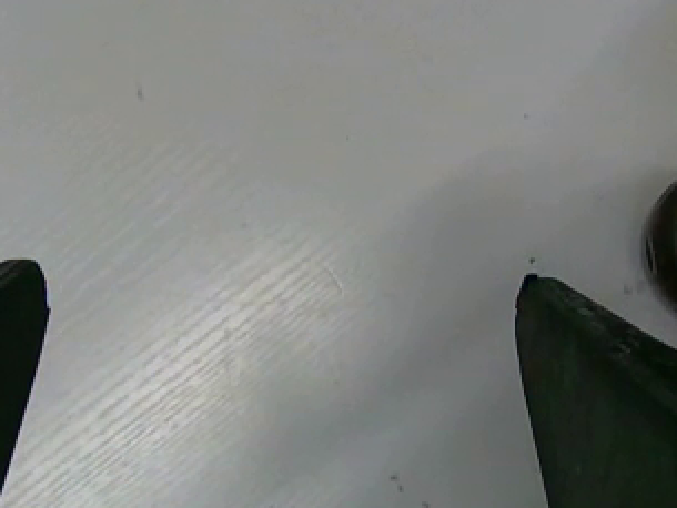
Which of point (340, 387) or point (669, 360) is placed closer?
point (669, 360)

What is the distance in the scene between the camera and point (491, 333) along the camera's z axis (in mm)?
340

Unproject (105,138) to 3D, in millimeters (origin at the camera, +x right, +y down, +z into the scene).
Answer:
(-95, -47, 350)

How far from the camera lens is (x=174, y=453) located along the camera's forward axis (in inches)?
13.25

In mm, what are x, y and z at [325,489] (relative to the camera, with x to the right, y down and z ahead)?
(-5, 88, 335)

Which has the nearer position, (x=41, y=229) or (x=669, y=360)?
(x=669, y=360)

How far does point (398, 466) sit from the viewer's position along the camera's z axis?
0.336 metres

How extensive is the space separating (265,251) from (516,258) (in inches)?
3.85

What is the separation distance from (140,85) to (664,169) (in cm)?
21.3

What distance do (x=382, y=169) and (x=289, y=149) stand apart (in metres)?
0.038

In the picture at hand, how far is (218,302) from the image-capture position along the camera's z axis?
34.2 centimetres

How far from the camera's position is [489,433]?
0.337 meters

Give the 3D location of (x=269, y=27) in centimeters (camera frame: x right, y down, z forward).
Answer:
(-2.9, -9.4, 35.4)

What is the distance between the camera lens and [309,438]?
337 millimetres

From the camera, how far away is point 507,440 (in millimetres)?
336

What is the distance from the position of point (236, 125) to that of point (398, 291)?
9.3cm

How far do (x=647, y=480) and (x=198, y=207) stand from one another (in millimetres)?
270

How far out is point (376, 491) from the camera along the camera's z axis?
0.335 meters

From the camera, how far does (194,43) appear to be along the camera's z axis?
0.354 m

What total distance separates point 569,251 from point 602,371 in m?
0.243
